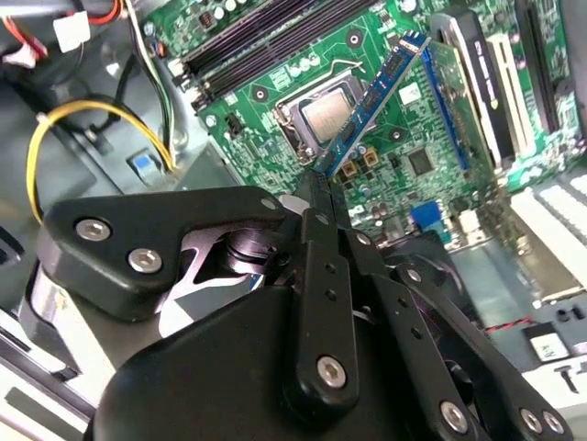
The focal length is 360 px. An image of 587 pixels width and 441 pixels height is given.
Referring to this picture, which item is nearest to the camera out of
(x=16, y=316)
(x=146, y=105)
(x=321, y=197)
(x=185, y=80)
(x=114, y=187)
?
(x=321, y=197)

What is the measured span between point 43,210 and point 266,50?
0.186m

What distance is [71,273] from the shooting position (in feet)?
0.230

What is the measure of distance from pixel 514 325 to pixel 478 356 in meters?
0.121

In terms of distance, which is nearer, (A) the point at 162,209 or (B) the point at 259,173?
(A) the point at 162,209

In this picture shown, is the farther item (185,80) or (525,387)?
(185,80)

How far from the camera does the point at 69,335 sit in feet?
0.245

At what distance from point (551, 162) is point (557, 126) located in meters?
0.033

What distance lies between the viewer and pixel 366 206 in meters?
0.308

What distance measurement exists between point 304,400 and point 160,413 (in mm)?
23

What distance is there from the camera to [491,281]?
9.36 inches

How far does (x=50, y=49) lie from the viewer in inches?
9.83

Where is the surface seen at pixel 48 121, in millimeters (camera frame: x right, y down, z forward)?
(-147, -58, 217)

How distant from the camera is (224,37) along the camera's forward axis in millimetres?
237

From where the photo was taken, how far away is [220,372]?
0.063 m

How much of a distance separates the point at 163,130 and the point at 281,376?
24.3 centimetres

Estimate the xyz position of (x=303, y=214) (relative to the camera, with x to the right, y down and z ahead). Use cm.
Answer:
(0.4, -0.1, 12.6)

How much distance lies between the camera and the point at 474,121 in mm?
197

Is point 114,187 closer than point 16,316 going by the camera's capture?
No

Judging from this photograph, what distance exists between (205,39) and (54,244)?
0.218 meters

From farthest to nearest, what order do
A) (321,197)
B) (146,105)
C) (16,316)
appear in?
(146,105) → (16,316) → (321,197)

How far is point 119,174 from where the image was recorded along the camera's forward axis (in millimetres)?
317

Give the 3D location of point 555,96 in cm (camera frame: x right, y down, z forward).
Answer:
(18.4, -8.5, 25.1)
